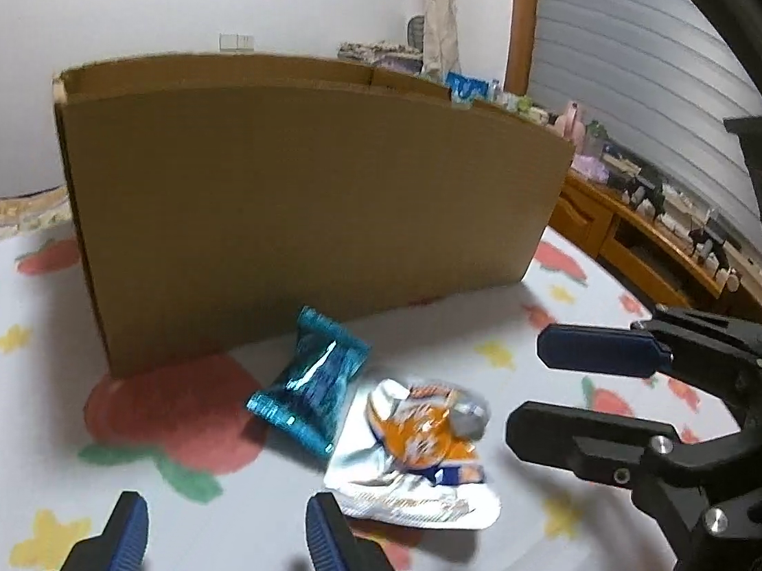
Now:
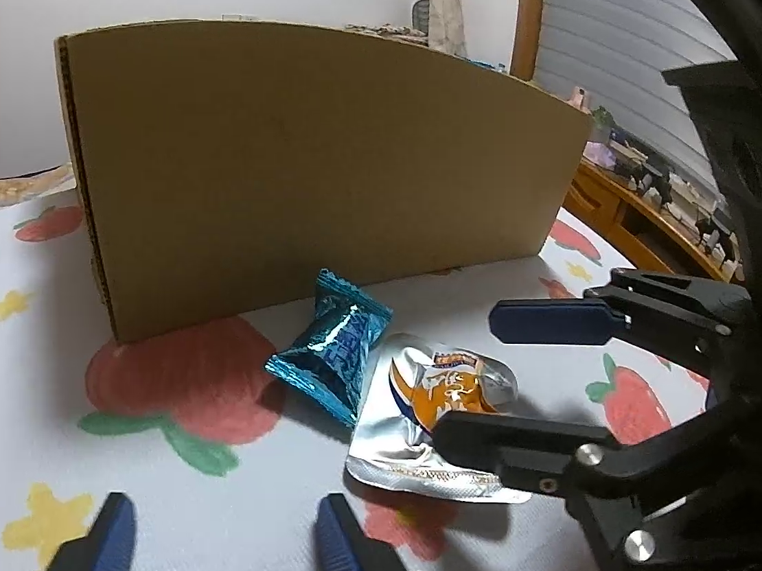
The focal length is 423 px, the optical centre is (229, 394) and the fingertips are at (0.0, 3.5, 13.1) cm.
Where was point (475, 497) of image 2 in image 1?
[440, 523]
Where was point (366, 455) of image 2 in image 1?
[340, 484]
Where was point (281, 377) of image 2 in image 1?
[262, 412]
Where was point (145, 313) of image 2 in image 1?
[138, 348]
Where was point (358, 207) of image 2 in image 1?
[337, 248]
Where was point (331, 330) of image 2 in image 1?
[310, 367]
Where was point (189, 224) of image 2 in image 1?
[176, 270]
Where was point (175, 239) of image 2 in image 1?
[163, 284]
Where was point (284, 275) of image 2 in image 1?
[268, 311]
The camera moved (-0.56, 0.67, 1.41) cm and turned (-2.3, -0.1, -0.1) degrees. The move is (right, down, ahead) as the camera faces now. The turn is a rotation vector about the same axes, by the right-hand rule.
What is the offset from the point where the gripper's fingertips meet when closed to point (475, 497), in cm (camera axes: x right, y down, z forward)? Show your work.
Match in image 1: (440, 523)
Lens distortion: too large to triangulate
Depth ≈ 12.1 cm
Right of the camera ≈ 8.2 cm
Down from the camera ≈ 3.5 cm
Offset = (right, down, depth) − fingertips = (8.2, 3.5, 12.1) − (0.0, 3.5, 13.1) = (8.2, 0.0, -1.0) cm
Would the fingertips close on that exact spot? no
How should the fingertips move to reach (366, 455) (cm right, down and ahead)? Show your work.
Match in image 1: (340, 484)
Lens distortion: too large to triangulate
Depth ≈ 13.6 cm
Right of the camera ≈ 4.6 cm
Down from the camera ≈ 2.1 cm
Offset = (right, down, depth) − fingertips = (4.6, 2.1, 13.6) − (0.0, 3.5, 13.1) = (4.6, -1.4, 0.5) cm
Would the fingertips close on that exact spot? maybe
